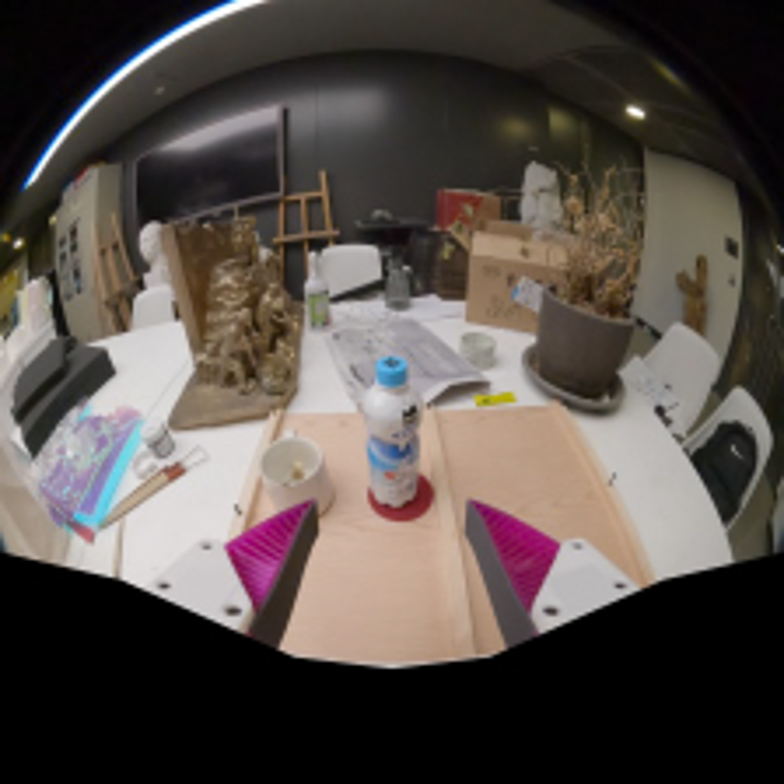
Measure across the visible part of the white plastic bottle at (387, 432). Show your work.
True size ≈ 5.0 cm
Endpoints: (369, 432), (418, 432)
Size in the image = 418 - 369 = 49 px
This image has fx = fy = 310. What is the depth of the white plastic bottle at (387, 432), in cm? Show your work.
Depth = focal length * true size / size in the image = 310 * 5.0 / 49 = 31.6 cm
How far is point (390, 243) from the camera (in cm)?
214.2
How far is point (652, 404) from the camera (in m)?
0.963
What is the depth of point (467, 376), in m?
0.614
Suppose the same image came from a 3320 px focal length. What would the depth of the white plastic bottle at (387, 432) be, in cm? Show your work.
Depth = focal length * true size / size in the image = 3320 * 5.0 / 49 = 338.8 cm
